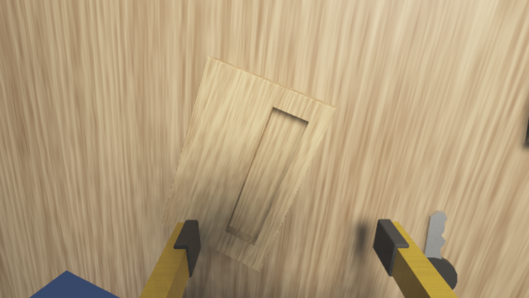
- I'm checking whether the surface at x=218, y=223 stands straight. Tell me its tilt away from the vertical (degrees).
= 90
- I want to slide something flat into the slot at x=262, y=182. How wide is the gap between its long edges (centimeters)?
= 1.9
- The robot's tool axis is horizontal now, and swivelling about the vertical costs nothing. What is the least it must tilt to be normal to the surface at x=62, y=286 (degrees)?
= 0
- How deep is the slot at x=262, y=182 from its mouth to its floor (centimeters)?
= 0.6
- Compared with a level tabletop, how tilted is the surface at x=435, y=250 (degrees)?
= 0
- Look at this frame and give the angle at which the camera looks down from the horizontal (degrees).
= 70
